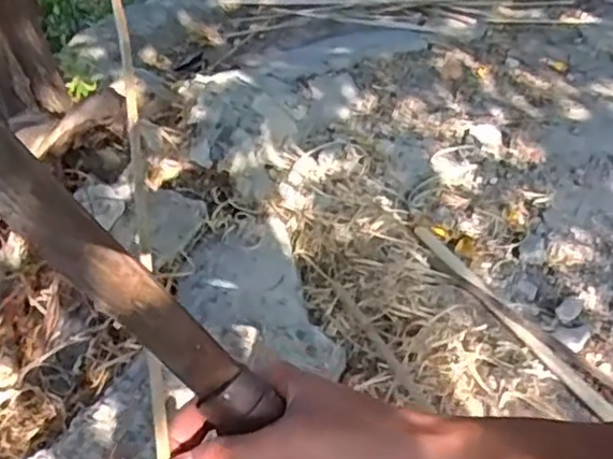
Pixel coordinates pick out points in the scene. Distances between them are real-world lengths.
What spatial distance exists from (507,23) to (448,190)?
107.5cm

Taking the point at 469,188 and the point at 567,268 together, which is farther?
the point at 469,188

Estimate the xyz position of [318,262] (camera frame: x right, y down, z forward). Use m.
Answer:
(0.022, 0.063, 1.337)

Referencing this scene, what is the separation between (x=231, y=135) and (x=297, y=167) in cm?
16.3

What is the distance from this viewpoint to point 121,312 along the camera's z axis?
34.4 centimetres

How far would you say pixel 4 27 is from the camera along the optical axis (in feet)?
4.762

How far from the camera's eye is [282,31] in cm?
270.2

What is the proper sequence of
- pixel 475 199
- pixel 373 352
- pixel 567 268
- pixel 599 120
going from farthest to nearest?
pixel 599 120 → pixel 475 199 → pixel 567 268 → pixel 373 352

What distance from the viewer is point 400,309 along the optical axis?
123.2 cm

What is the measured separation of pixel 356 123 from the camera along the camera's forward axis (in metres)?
1.813

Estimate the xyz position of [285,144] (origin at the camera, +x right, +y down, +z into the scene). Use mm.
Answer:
(-50, -197, 1630)

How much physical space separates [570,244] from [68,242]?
1298mm

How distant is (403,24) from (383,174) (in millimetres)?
1016

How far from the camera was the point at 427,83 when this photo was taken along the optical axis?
1972mm

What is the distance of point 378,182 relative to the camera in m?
1.583

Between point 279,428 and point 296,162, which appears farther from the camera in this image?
point 296,162

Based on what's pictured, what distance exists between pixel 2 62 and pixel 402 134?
36.86 inches

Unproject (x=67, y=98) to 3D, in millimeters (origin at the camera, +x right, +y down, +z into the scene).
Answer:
(-560, -306, 1632)

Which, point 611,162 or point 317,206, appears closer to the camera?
point 317,206

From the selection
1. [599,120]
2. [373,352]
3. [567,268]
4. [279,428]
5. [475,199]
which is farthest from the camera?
[599,120]

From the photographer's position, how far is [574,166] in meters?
1.671

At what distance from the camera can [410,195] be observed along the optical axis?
157.0 cm

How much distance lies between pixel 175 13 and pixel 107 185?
4.862 feet
